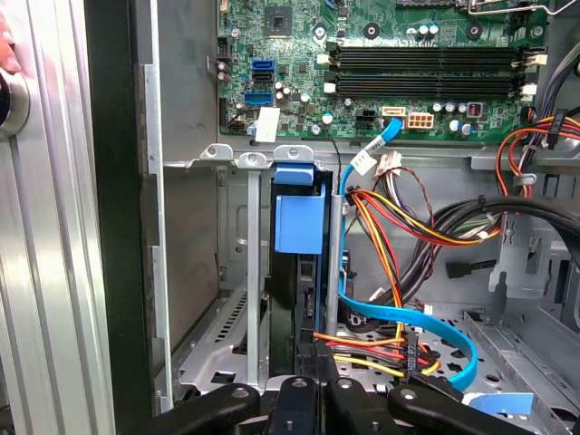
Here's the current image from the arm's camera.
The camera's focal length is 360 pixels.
How much more distant than the spot at (x=241, y=325) is the drive cage at pixel (x=237, y=272), in cm? Roughly is fine. Just the number.
8

How much more distant than the spot at (x=372, y=148) is the spot at (x=14, y=201), in cm? Roughly is fine. Just the number.
11

How much more distant than the spot at (x=240, y=76) is the spot at (x=35, y=272), in cm? Roughly is fine. Just the number.
8

what is distance of the spot at (x=199, y=241) to the camera
In cm, please. Roughly is fine. Just the number.
27

Depth reading at the spot at (x=420, y=246), in cm? Roughly is fine. Just the number.
26

Kindly provide the distance between the spot at (x=420, y=246) and the drive cage at pixel (x=237, y=272). In cm, please. Roughly is fine. Just the number.
16

Distance, the spot at (x=35, y=272) to the spot at (x=372, y=148), in cm? Roughly is fine. Just the number.
36

